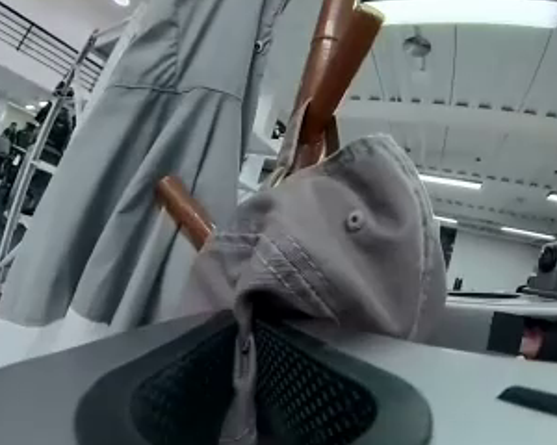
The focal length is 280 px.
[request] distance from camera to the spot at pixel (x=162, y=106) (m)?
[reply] 0.2 m.
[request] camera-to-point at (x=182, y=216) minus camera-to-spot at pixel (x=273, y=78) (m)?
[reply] -2.9 m.
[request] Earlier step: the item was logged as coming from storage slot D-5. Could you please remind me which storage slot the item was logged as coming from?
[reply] The item was logged as coming from storage slot D-5.
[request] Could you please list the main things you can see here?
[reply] Cap-like fabric item, grey garment, wooden rods, gripper fingers, ceiling lights, railing
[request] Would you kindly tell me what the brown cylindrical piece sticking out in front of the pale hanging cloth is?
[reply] A wooden peg
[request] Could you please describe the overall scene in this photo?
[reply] A gripper's dark, textured fingers are closed on some fabric in the foreground, with brown wooden rods just beyond it. A pale grey garment hangs to the left. The background is a bright indoor space with a white ceiling, strip lights and a railing.
